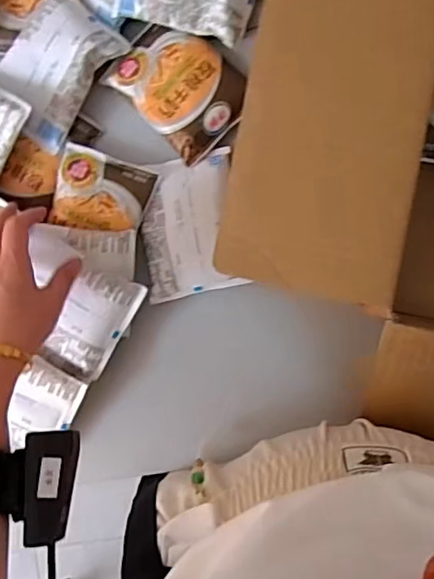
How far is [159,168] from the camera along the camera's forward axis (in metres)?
0.53

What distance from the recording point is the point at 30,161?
0.54 meters

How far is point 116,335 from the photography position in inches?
20.12

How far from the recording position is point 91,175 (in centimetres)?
52.4

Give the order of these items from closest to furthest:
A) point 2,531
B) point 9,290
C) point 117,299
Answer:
point 2,531
point 9,290
point 117,299

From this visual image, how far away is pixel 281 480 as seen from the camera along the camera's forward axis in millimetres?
374

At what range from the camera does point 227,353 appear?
1.708 feet

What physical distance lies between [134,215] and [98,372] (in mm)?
148

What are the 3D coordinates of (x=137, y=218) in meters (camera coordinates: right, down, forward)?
(-0.074, -0.066, 0.522)

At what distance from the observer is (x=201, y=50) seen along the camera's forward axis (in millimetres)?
513

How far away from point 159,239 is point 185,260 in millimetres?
32

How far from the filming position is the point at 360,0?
1.297ft

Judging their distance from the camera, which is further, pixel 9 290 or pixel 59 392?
pixel 59 392

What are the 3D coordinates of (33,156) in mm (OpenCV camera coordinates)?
(-175, -127, 537)

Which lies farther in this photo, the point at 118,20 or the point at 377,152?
the point at 118,20

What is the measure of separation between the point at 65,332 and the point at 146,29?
293 mm

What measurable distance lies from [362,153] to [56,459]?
0.29 m

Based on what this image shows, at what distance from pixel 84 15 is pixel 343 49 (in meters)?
0.27

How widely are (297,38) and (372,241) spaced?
0.519 feet

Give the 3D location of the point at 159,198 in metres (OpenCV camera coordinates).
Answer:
(-0.054, -0.086, 0.527)

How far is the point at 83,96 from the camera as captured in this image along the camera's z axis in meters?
0.53

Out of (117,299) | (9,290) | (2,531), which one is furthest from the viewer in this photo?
(117,299)

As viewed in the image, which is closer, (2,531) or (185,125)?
(2,531)
